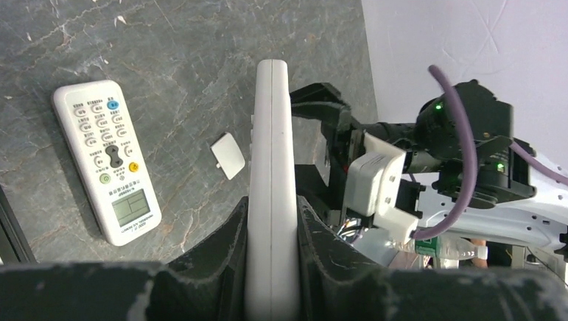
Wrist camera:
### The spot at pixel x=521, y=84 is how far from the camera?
0.656 m

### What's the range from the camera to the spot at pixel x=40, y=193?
0.228 m

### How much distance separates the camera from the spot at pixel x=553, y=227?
0.444 m

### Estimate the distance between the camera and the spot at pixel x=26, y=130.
0.221 m

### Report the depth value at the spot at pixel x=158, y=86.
0.306 m

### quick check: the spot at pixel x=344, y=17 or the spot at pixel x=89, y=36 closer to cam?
the spot at pixel x=89, y=36

